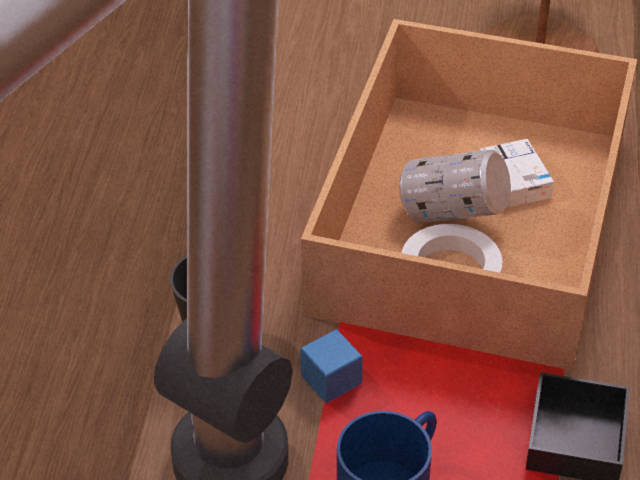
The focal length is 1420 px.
The block at pixel (331, 366) is how far from the camera? Give it in metres. Format: JSON Answer: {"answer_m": 1.46}
What's the distance to the mug at pixel (386, 447) from the camera position? Give it in metres. Format: JSON Answer: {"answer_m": 1.41}
Checking: how far is the can at pixel (455, 186) from my camera right now? Give it in metres. Format: JSON Answer: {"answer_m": 1.59}
Distance of the spot at (280, 48) from the lens? Give it in metres. Format: JSON Answer: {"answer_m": 1.92}
Which is nearer to us in this shot, the tray at pixel (578, 428) or the spot at (69, 62)? Format: JSON Answer: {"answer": "tray at pixel (578, 428)"}
The spot at (610, 124) closer than 3 metres to the lens? Format: JSON Answer: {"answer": true}
Guess how far the spot at (528, 310) is from the lens. Give it in metres. Format: JSON Answer: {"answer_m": 1.47}
What's the straight distance from the block at pixel (331, 366) over to the can at pixel (455, 186)? Give it in metres. Format: JSON Answer: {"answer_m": 0.27}
